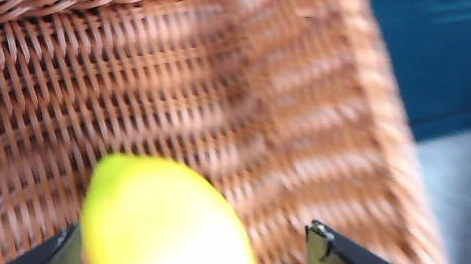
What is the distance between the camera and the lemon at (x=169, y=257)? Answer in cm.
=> It's 15.4 cm away.
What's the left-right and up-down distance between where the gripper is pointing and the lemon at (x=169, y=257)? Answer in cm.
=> Move 0.9 cm to the left and 1.8 cm down to align with the lemon at (x=169, y=257).
